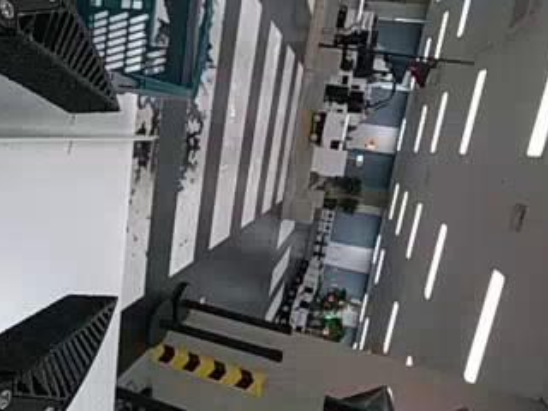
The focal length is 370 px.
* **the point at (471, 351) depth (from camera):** 4.0 m.
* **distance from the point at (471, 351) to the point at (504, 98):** 3.0 m.
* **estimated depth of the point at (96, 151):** 0.5 m.
